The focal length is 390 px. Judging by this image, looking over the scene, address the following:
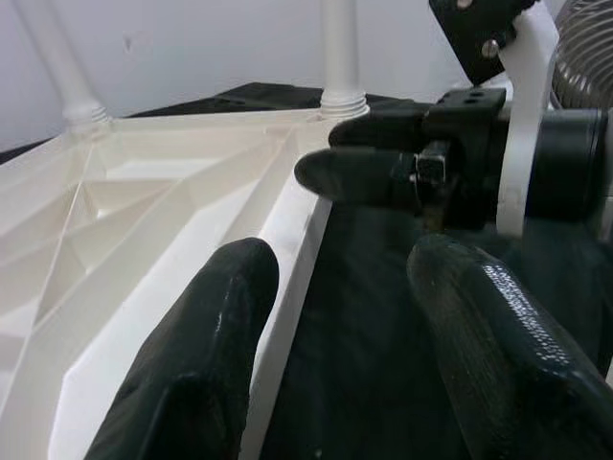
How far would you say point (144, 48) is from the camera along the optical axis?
65.9cm

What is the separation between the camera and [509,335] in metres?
0.060

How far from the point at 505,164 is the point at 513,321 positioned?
97 mm

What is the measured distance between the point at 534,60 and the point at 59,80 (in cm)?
46.4

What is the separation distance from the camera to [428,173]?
148 mm

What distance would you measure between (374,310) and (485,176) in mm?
114

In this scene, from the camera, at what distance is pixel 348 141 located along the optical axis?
8.12 inches

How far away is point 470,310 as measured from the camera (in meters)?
0.068

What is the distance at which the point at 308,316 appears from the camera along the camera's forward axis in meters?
0.236

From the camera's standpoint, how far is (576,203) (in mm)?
142

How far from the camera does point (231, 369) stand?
6.1cm

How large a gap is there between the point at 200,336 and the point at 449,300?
47mm

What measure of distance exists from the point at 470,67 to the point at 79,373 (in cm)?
22.5

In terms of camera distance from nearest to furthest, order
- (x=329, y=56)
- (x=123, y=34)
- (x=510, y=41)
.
(x=510, y=41)
(x=329, y=56)
(x=123, y=34)

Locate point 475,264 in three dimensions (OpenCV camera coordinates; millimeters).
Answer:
(32, 7, 75)

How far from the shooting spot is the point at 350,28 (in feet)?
1.087

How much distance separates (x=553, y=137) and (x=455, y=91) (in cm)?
5.2

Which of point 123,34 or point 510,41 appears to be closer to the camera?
point 510,41

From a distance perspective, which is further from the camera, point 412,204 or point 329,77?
point 329,77

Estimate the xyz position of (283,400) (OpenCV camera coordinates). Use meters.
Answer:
(-0.013, 0.087, 0.196)

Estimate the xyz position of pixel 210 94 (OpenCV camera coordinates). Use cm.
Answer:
(-19.7, -26.6, 76.6)

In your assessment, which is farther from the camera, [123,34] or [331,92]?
[123,34]

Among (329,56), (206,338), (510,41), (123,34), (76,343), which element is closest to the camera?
(206,338)
